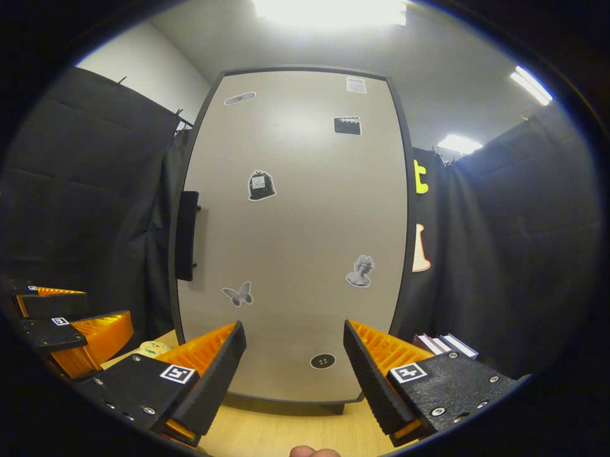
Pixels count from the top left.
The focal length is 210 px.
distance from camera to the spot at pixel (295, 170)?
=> 28.3 cm.
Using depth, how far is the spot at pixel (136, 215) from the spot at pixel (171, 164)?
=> 41.4 cm.
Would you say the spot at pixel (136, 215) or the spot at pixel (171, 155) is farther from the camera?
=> The spot at pixel (171, 155).
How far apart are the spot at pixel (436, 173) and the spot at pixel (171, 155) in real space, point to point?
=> 166.6 cm.
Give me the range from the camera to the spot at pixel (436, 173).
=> 105.9 cm.
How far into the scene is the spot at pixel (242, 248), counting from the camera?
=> 28.3 cm.
